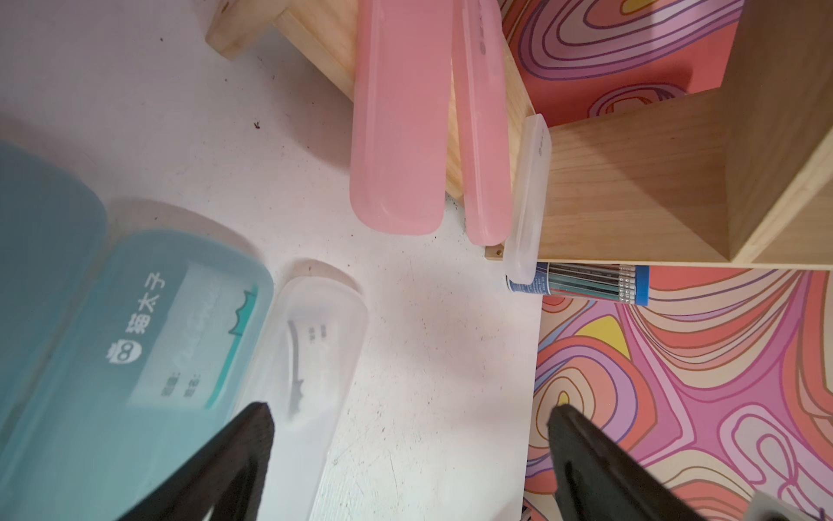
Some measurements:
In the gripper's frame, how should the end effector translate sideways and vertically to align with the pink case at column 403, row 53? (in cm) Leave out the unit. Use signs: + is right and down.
(-0.9, -11.1)
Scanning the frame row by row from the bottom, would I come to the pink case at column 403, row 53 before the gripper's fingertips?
no
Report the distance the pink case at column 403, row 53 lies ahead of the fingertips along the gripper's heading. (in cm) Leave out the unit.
14.4
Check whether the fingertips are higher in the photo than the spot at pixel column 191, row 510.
yes
